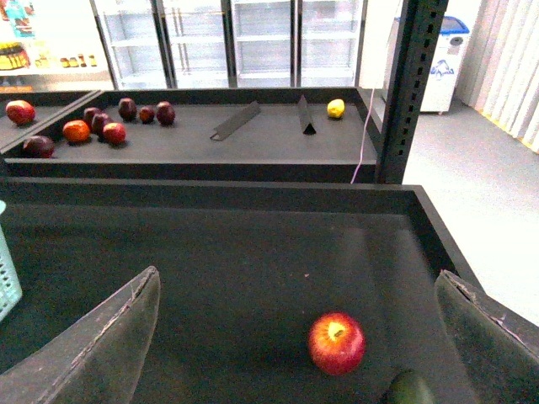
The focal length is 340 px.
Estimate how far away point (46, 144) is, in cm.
107.9
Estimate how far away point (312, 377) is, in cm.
47.7
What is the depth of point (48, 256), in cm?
69.5
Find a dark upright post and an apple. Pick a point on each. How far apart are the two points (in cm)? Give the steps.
Dark upright post: at (413, 93), depth: about 66.9 cm
Apple: at (336, 342), depth: about 45.8 cm
Gap in the image plane: about 45.9 cm
Depth gap = 66.9 - 45.8 = 21.1 cm
Distance = sqrt(gap in the image plane^2 + depth gap^2) = sqrt(45.9^2 + 21.1^2) = 50.5 cm
